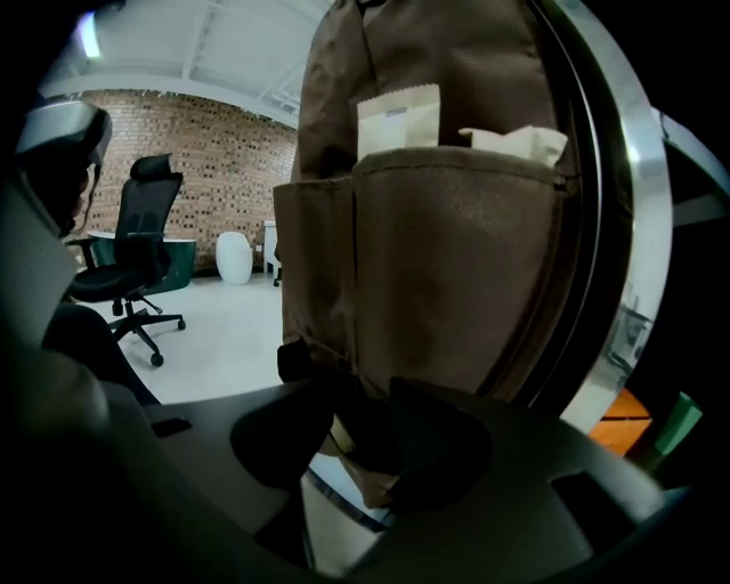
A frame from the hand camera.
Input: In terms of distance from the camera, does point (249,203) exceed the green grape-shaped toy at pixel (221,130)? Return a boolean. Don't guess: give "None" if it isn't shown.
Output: None
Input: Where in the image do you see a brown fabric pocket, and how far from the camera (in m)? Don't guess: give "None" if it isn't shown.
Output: (456,264), 0.07 m
